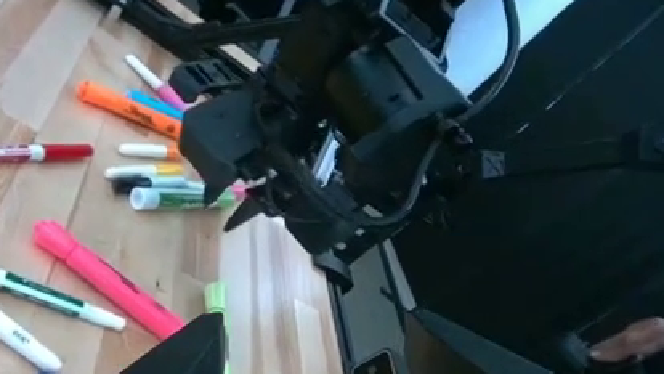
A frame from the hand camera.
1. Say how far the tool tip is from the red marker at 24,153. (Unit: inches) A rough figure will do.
13 inches
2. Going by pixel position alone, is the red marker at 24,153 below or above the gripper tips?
above
